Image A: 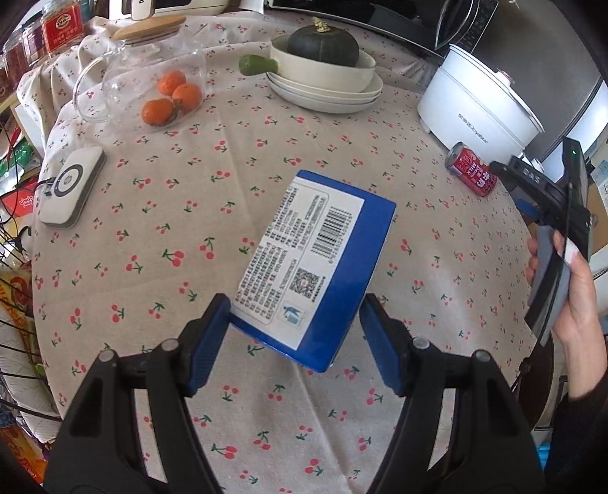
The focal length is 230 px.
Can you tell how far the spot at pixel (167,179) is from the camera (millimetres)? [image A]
The camera is separated from the spot at pixel (167,179) by 190 mm.
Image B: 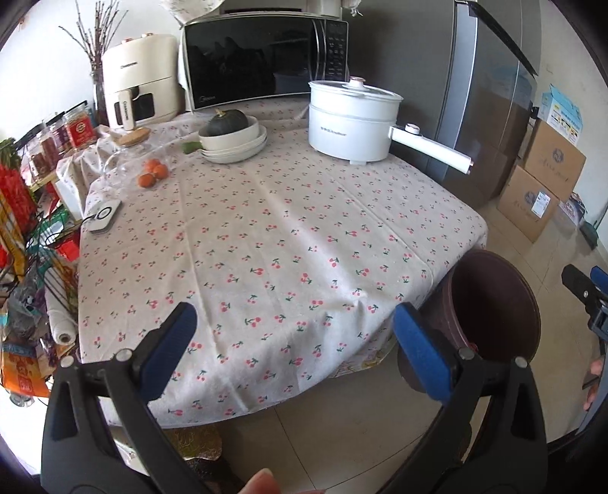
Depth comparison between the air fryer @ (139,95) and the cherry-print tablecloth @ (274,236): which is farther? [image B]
Between the air fryer @ (139,95) and the cherry-print tablecloth @ (274,236), the greater distance from the camera belongs to the air fryer.
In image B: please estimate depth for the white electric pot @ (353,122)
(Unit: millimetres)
The camera sees the white electric pot @ (353,122) at a depth of 446 mm.
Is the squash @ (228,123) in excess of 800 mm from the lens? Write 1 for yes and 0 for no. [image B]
0
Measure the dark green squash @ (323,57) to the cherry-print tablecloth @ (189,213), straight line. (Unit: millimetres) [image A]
In the real scene, the dark green squash @ (323,57) and the cherry-print tablecloth @ (189,213) are separated by 244 mm, point to point.
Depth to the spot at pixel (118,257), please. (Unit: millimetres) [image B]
Looking through the camera, the spot at pixel (118,257) is about 314 mm away.
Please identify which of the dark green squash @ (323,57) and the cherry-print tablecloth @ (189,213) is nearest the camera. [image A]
The dark green squash @ (323,57) and the cherry-print tablecloth @ (189,213) differ in depth, and the closer of them is the cherry-print tablecloth.
